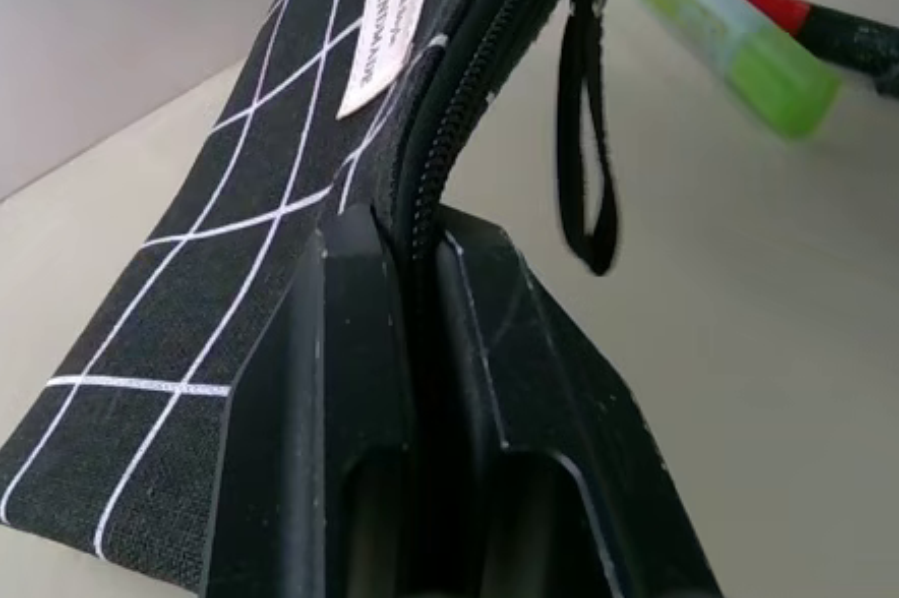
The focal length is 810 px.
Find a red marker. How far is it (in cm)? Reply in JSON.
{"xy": [851, 41], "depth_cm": 28.4}
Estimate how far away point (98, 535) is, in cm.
12.4
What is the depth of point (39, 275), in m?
0.211
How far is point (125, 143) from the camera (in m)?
0.250
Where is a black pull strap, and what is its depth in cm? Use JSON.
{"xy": [584, 13], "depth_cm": 10.5}
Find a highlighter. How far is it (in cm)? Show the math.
Pixel: (769, 72)
Edge pixels: (705, 61), (750, 6)
Size in the image = √((750 - 705)² + (61 - 6)²) = 71 px
Physical size ≈ 2.3 cm
Distance from the camera = focal length · physical size / size in the image = 810 · 2.3 / 71 = 26.2 cm
